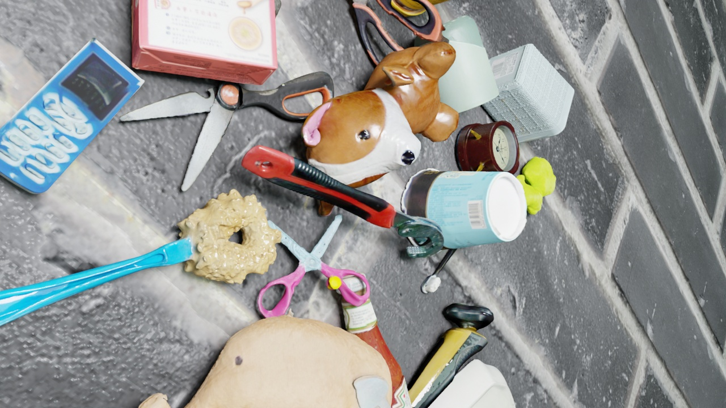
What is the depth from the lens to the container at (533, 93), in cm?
75.7
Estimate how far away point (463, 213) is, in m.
0.57
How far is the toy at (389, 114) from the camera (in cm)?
54.6
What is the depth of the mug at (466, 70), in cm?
65.6
